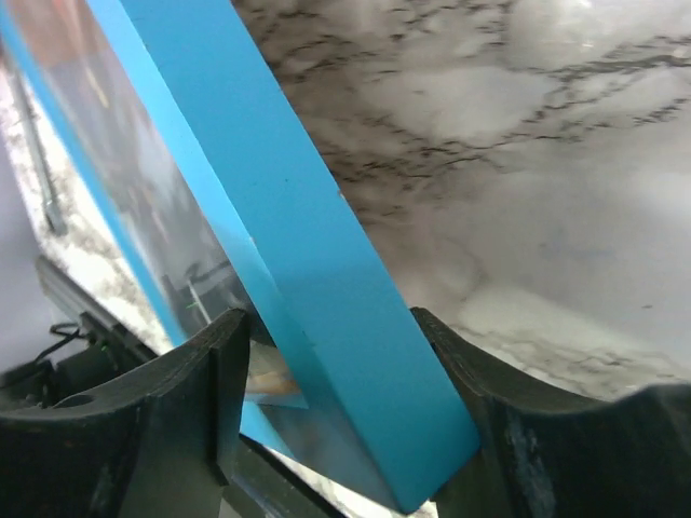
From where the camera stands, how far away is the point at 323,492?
32.0cm

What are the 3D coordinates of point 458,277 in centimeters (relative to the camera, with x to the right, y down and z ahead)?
(4.6, 0.7, 17.8)

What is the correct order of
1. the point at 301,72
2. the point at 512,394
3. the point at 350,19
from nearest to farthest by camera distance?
the point at 512,394
the point at 350,19
the point at 301,72

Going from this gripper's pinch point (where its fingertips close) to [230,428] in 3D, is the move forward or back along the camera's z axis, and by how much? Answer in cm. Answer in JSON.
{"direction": "back", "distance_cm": 3.7}

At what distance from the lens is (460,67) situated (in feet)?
0.484

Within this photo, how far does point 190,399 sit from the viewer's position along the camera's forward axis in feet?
0.277

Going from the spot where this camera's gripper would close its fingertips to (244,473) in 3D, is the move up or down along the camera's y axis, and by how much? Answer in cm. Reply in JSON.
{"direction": "down", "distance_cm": 18.8}

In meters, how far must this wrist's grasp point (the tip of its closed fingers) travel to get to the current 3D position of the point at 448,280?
0.060

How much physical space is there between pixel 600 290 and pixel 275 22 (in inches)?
6.99

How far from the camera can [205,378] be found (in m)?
0.094

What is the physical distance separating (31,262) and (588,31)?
0.837 metres

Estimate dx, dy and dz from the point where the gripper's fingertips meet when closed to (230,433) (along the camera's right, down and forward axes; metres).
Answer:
(-0.025, 0.026, -0.037)

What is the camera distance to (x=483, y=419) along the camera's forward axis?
6.7 cm

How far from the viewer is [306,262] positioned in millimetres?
85

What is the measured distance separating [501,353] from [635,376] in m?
0.047

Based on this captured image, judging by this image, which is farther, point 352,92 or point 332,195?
point 352,92

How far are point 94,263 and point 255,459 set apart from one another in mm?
300

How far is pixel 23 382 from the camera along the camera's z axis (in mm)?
453

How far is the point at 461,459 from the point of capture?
0.265ft

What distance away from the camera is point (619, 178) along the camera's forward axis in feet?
0.420

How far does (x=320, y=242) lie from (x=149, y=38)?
0.190ft

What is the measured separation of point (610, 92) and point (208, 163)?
115 mm

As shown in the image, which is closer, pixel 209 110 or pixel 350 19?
pixel 209 110

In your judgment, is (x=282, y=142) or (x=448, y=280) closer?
(x=282, y=142)

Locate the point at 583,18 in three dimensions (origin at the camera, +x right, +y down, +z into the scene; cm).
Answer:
(6.8, -7.0, 12.0)

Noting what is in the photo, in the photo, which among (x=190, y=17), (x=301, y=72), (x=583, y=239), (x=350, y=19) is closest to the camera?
(x=190, y=17)

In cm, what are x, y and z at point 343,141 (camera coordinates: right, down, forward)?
(-0.2, -5.4, 19.3)
